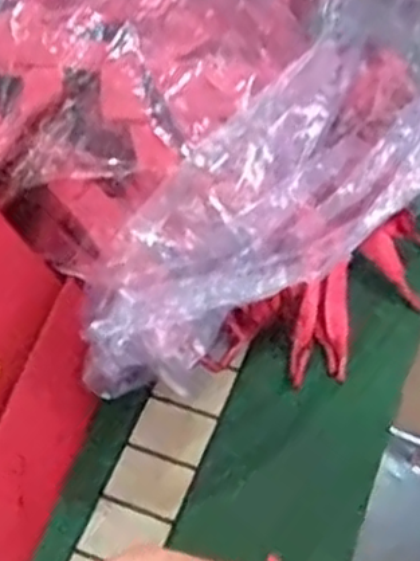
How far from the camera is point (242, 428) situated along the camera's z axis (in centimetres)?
47.1

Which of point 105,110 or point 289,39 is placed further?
point 289,39

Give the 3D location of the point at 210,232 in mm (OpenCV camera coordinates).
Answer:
(0, -23, 431)

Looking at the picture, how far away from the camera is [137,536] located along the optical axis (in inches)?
17.15

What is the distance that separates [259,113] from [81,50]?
9.7 centimetres

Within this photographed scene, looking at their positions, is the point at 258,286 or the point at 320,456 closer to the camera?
the point at 258,286

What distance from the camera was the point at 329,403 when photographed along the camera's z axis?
1.569 feet

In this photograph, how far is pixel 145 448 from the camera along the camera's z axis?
1.523ft

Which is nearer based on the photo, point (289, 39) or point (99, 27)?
point (99, 27)

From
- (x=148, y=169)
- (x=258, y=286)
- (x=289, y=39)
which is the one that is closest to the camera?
(x=258, y=286)

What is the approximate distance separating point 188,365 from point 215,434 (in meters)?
0.060

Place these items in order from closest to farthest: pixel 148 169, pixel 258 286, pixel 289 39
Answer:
pixel 258 286, pixel 148 169, pixel 289 39

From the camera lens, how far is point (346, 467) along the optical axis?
18.15 inches

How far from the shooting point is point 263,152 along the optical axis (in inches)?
17.70

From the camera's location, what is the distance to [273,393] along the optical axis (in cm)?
48.1

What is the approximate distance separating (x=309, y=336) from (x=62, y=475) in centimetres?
14.9

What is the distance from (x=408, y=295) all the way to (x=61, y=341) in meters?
0.197

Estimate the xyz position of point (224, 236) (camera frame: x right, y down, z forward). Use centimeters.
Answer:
(0.7, -2.1, 42.8)

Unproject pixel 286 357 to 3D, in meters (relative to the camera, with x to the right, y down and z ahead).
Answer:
(0.041, 0.042, 0.487)

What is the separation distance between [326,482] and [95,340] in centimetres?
14.4

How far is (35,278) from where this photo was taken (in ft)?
1.446

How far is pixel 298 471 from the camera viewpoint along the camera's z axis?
1.503 ft

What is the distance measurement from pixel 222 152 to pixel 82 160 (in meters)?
0.072
